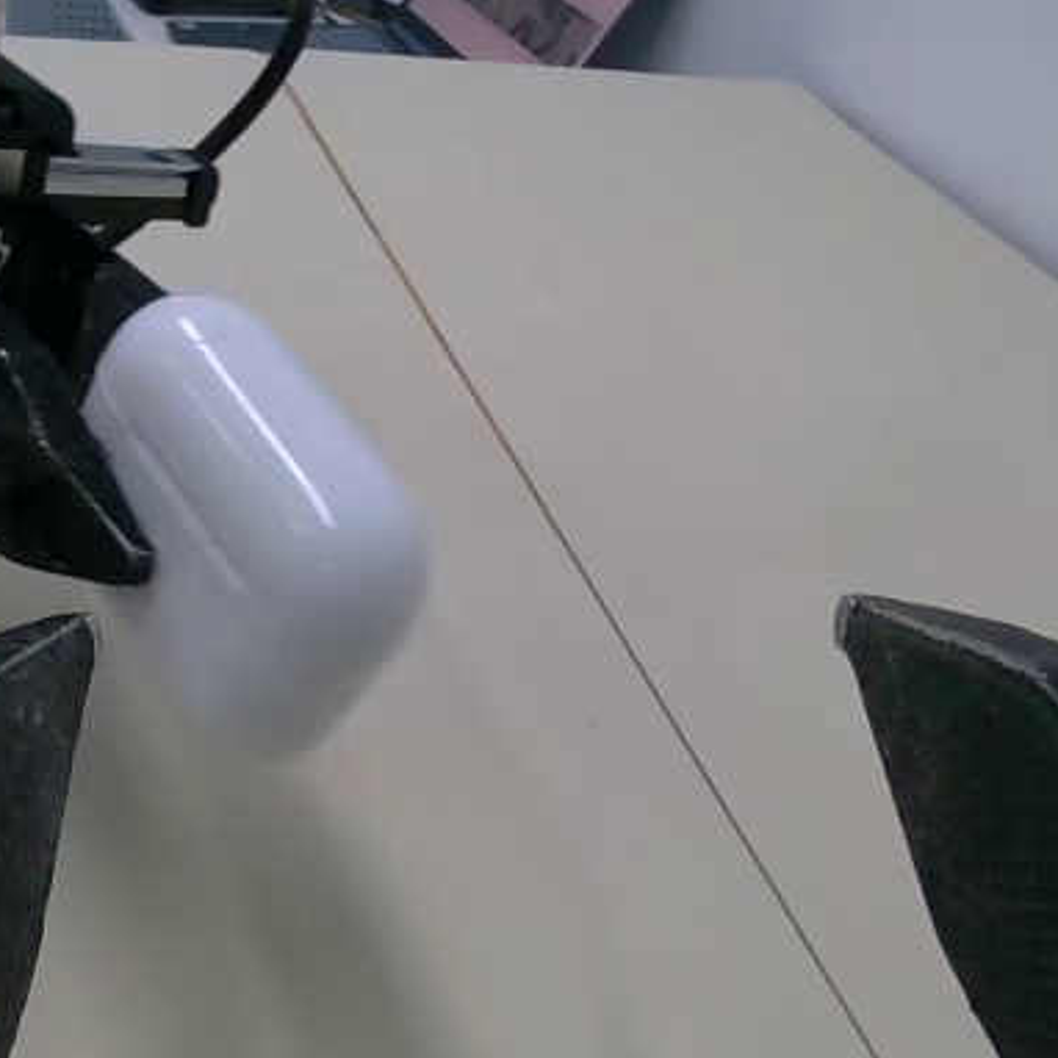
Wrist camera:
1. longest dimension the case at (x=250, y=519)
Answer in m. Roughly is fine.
0.05
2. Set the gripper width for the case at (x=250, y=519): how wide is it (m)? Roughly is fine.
0.03
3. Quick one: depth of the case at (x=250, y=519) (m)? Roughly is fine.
0.11
